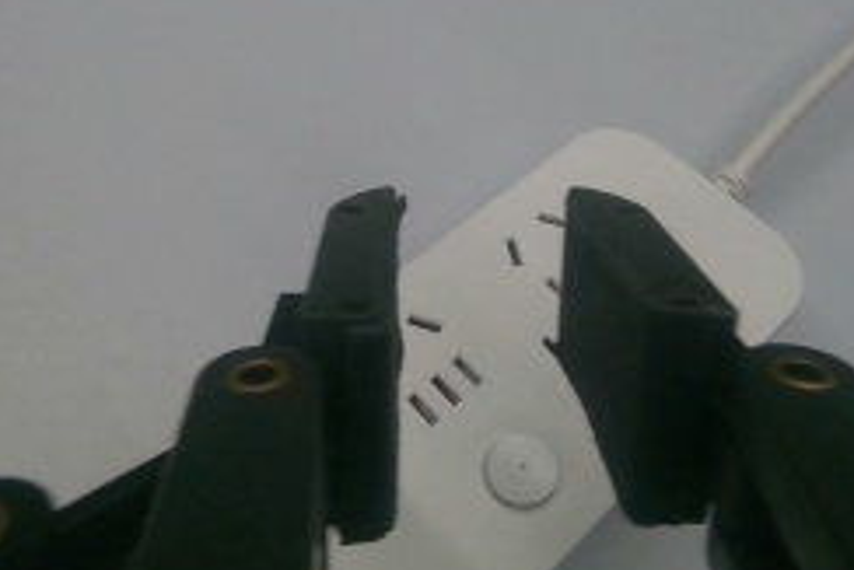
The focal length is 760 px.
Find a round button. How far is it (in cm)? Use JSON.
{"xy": [519, 470], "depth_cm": 14.8}
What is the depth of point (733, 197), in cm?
20.1
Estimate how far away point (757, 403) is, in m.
0.067
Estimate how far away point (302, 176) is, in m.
0.230
